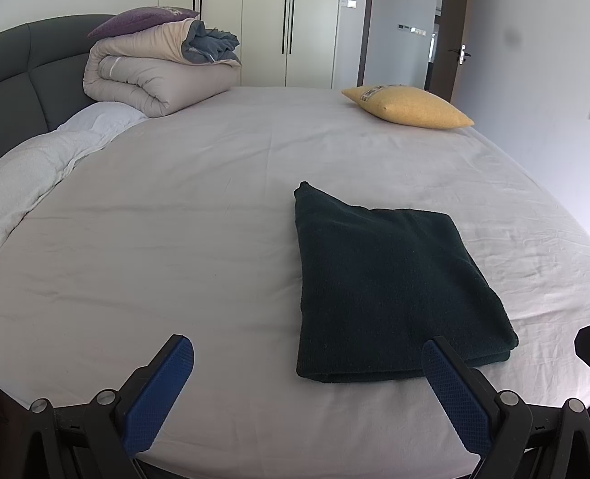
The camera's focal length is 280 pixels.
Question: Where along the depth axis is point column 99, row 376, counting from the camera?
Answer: 22.0 centimetres

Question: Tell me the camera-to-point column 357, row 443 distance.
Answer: 18.9 centimetres

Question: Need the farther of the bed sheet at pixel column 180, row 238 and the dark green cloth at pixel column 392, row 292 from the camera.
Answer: the bed sheet

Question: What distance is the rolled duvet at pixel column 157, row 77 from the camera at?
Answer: 92.3 centimetres

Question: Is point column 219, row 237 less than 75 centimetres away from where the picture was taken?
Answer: yes

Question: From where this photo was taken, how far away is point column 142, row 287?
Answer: 31.8 centimetres

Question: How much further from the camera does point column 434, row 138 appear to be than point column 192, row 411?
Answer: 61.7 centimetres

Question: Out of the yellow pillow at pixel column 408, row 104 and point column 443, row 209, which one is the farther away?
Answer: the yellow pillow at pixel column 408, row 104

